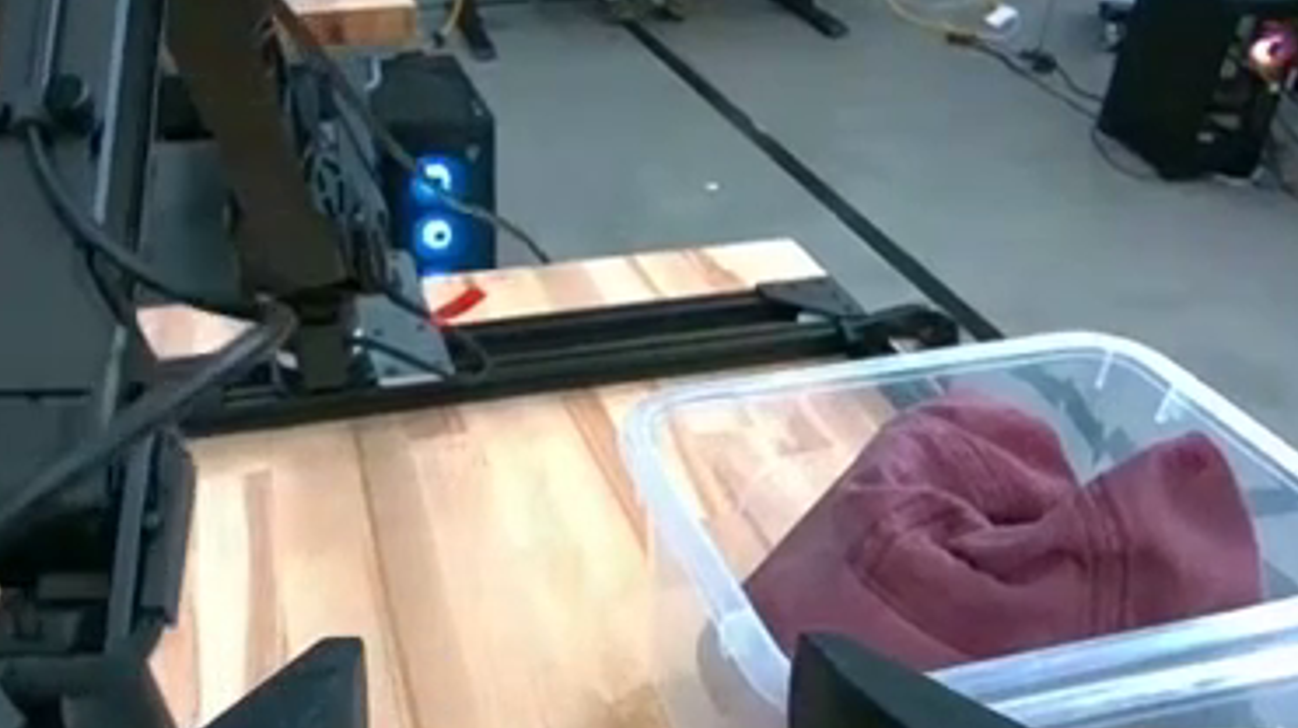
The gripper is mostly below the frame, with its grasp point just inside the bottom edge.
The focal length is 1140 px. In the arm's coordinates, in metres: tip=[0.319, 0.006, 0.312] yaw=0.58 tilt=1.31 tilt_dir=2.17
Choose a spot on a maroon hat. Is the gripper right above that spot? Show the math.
Maroon hat: pixel (956, 558)
Going straight down, the gripper lands: below the image
Offset right in the image ~ 0.139 m
Offset up in the image ~ 0.235 m
Image right, in the arm's axes = (cos(yaw), sin(yaw)) = (cos(0.58), sin(0.58)) = (0.836, 0.548)
Image up, in the arm's axes = (-sin(yaw), cos(yaw)) = (-0.548, 0.836)
Move = offset right * image right + offset up * image up = 0.139 * (0.836, 0.548) + 0.235 * (-0.548, 0.836) = (-0.013, 0.273) m
Target = tip + move = (0.319, 0.006) + (-0.013, 0.273) = (0.306, 0.279) m
Length of the move = sqrt((-0.013)**2 + 0.273**2) = 0.273 m
Lined up (within 0.02 m)? 0.273 >= 0.02, so no
